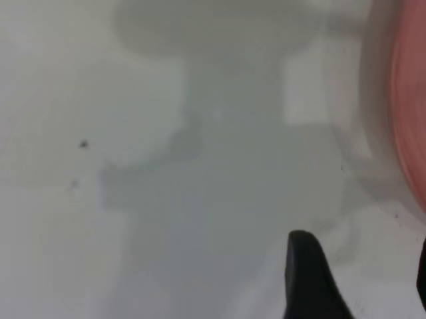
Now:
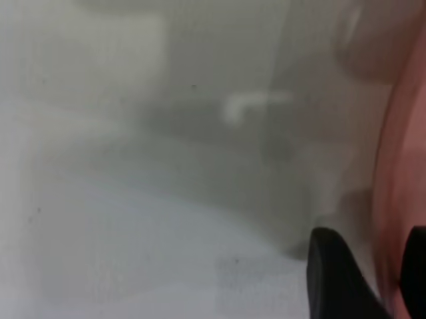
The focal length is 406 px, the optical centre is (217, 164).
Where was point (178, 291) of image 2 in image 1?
[256, 170]
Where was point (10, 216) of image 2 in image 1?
[163, 115]
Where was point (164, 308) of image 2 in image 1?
[247, 181]
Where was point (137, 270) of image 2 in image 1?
[233, 153]
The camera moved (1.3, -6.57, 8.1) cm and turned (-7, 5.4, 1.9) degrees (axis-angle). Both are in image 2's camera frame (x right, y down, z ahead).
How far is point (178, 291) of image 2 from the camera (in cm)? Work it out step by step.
Same point in image 1: (256, 170)
Lens distortion: small
Without the rotation = (256, 170) rotated by (7, -5.4, -1.9) degrees = (217, 120)
Parallax in y = 120 - 291 = -171 px
Pixels from centre = 120 - 164 = -44 px
Depth = (focal length × move down - pixels from centre × move ahead) / parallax = (406 × (-6.57) - (-44) × 8.1) / (-171) = (-2667.42 - (-356.4)) / (-171) = -2311.02 / (-171) = 13.5 cm
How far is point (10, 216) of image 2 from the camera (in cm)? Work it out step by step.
Same point in image 1: (163, 115)
Lens distortion: small
Without the rotation = (163, 115) rotated by (7, -5.4, -1.9) degrees = (119, 65)
Parallax in y = 65 - 216 = -151 px
Pixels from centre = 65 - 164 = -99 px
Depth = (focal length × move down - pixels from centre × move ahead) / parallax = (406 × (-6.57) - (-99) × 8.1) / (-151) = (-2667.42 - (-801.9)) / (-151) = -1865.52 / (-151) = 12.4 cm
